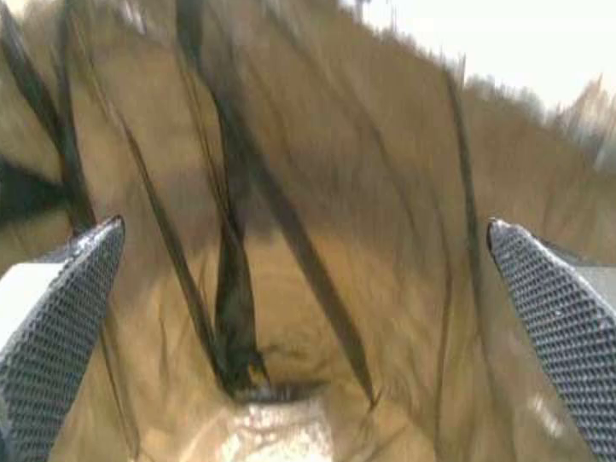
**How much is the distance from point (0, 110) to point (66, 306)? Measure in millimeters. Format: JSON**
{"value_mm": 83}

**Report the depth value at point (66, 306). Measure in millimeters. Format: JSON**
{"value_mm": 87}

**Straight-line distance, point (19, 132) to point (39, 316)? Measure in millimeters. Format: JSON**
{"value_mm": 91}

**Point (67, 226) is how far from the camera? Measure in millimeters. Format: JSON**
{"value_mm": 174}

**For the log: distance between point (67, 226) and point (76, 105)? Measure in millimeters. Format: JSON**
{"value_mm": 44}

